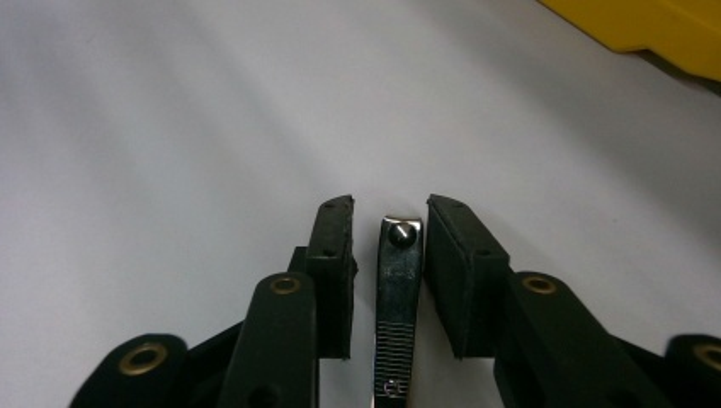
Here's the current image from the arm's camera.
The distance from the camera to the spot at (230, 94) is 5.5 in.
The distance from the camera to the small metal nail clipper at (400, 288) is 3.3 in.
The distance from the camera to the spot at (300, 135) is 5.1 in.
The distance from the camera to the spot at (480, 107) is 5.2 in.
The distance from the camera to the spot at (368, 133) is 5.1 in.
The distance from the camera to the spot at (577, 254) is 4.2 in.
